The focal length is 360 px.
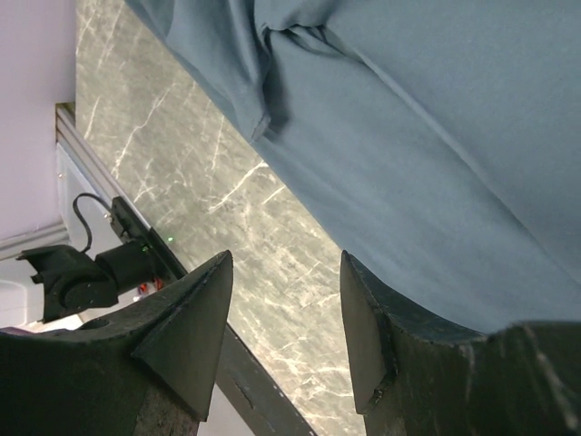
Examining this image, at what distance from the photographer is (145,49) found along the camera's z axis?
0.373m

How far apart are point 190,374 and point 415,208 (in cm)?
18.1

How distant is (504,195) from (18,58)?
2.002 feet

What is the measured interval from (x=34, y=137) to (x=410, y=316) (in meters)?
0.695

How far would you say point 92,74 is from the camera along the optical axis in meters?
0.466

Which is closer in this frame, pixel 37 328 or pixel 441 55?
pixel 441 55

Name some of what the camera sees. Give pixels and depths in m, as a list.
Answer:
- shirt (436, 154): 0.217 m

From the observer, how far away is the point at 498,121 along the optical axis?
7.52 inches

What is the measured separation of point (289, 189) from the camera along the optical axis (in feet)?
0.985

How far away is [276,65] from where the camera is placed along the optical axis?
0.265m

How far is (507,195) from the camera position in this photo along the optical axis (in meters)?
0.199

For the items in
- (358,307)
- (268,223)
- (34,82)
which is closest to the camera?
(358,307)

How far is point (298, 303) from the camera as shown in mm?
346

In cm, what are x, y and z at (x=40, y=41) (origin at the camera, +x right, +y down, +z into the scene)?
(-35.5, -24.1, 48.7)

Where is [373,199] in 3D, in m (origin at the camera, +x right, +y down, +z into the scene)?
(0.053, -0.012, 0.251)

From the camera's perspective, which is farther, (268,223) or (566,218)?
(268,223)

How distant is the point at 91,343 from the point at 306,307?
299mm

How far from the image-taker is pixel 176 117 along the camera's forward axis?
0.377 m
